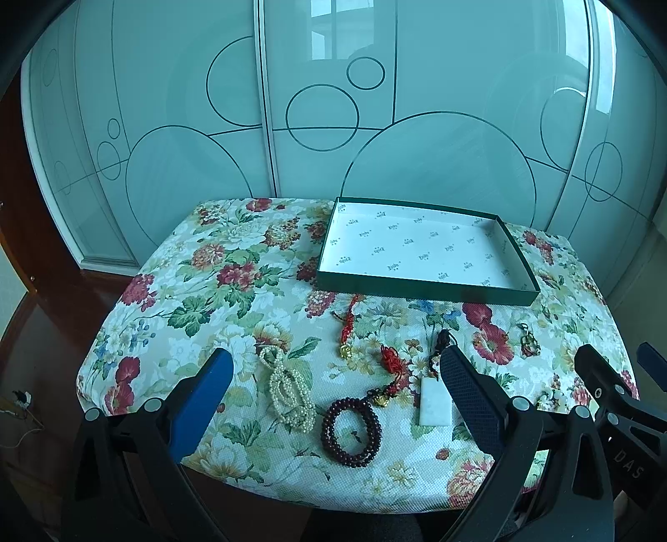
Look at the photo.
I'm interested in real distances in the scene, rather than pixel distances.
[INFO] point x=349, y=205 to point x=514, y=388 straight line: 41.2 centimetres
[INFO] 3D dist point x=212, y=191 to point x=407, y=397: 65.0 centimetres
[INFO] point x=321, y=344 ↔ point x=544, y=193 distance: 63.1 centimetres
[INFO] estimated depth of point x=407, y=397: 24.0 centimetres
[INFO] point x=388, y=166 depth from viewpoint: 50.3 centimetres
